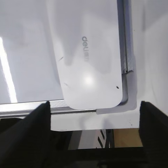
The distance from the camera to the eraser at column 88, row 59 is 16.4 cm.
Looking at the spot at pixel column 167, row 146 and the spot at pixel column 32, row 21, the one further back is the spot at pixel column 32, row 21.
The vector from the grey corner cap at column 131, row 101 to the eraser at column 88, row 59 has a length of 7.6 cm.
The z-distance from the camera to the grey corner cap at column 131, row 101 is 19.8 cm.
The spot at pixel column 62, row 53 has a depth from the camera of 16.6 cm.
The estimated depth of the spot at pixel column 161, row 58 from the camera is 19.6 cm.
